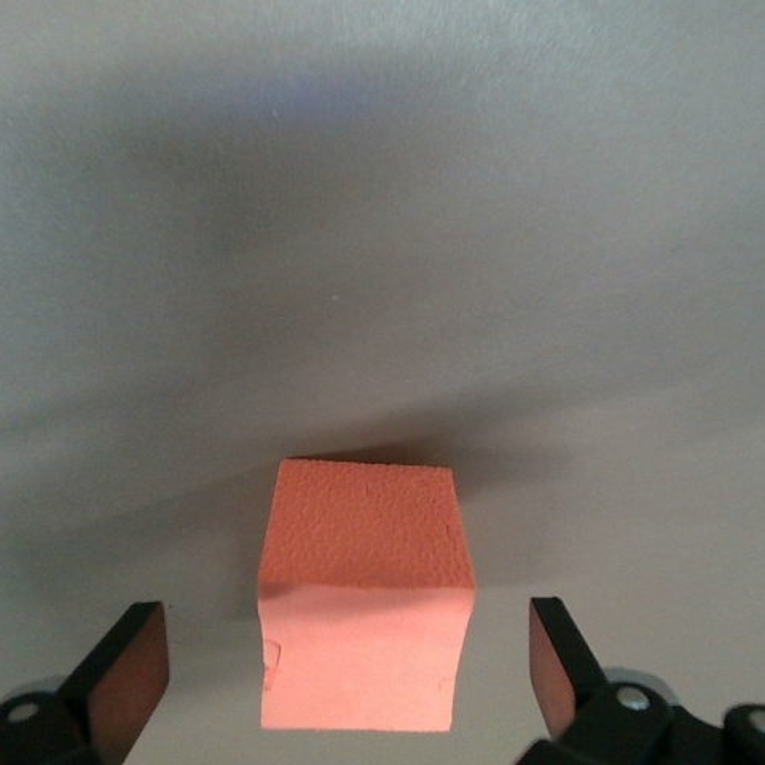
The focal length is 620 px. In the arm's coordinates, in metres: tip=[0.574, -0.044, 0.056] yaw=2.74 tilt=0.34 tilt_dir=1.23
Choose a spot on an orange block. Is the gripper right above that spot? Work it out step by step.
Orange block: pixel (365, 577)
Going straight down, the gripper lands at: (349, 609)
Offset right in the image ~ 0.005 m
Offset up in the image ~ 0.012 m
Image right, in the arm's axes = (cos(yaw), sin(yaw)) = (cos(2.74), sin(2.74)) = (-0.920, 0.391)
Image up, in the arm's axes = (-sin(yaw), cos(yaw)) = (-0.391, -0.920)
Move = offset right * image right + offset up * image up = 0.005 * (-0.920, 0.391) + 0.012 * (-0.391, -0.920) = (-0.009, -0.009) m
New position = tip + move = (0.574, -0.044) + (-0.009, -0.009) = (0.565, -0.053) m
Distance to move = sqrt((-0.009)**2 + (-0.009)**2) = 0.013 m
Lined up (within 0.02 m)? 0.013 < 0.02, so yes
